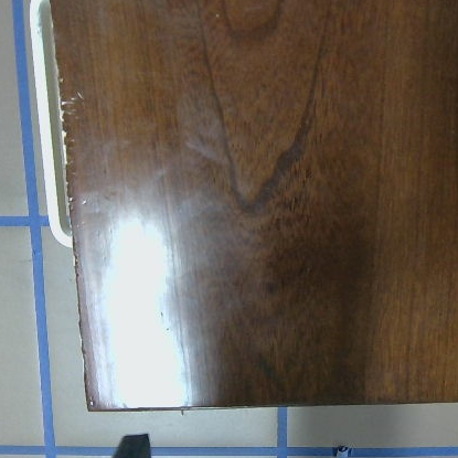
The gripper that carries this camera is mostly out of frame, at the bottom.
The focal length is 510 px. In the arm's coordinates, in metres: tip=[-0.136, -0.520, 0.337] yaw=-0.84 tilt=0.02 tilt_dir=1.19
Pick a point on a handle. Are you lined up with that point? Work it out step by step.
Handle: pixel (41, 17)
Where the gripper would land: (289, 339)
Gap right in the image ≈ -0.149 m
Gap up in the image ≈ 0.194 m
Image right, in the arm's axes = (cos(yaw), sin(yaw)) = (cos(-0.84), sin(-0.84)) = (0.667, -0.745)
Image up, in the arm's axes = (-sin(yaw), cos(yaw)) = (0.745, 0.667)
Move = gap right × image right + gap up × image up = -0.149 × (0.667, -0.745) + 0.194 × (0.745, 0.667) = (0.045, 0.240) m
New position = tip + move = (-0.136, -0.520) + (0.045, 0.240) = (-0.091, -0.280) m
Distance to move = √(0.045² + 0.240²) = 0.244 m
Lined up (within 0.02 m)? 0.244 ≥ 0.02, so no
